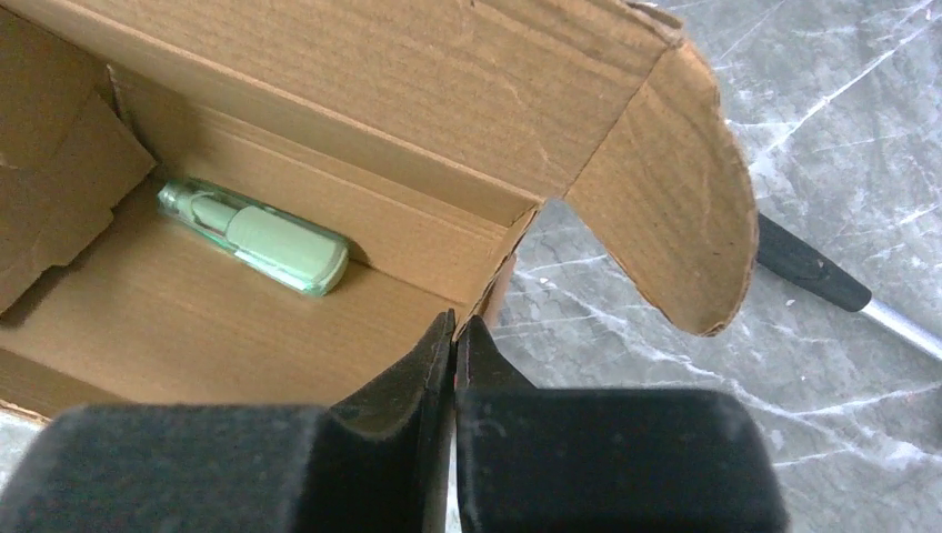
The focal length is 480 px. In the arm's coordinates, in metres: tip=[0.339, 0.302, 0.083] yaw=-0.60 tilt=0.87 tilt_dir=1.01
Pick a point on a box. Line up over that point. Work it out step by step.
Box: at (397, 117)
Where the gripper would land: (476, 305)
Offset right in the picture ≈ -0.007 m
Offset up in the picture ≈ 0.047 m
Picture right, in the arm's axes = (cos(yaw), sin(yaw)) = (cos(-0.60), sin(-0.60)) = (0.825, -0.565)
Picture up, in the arm's axes = (-sin(yaw), cos(yaw)) = (0.565, 0.825)
Move = offset right * picture right + offset up * picture up = -0.007 * (0.825, -0.565) + 0.047 * (0.565, 0.825) = (0.021, 0.043) m
Goal = tip + move = (0.339, 0.302) + (0.021, 0.043) = (0.360, 0.345) m
Distance to move = sqrt(0.021^2 + 0.043^2) = 0.048 m
Already lined up (within 0.02 m)? 0.048 >= 0.02, so no
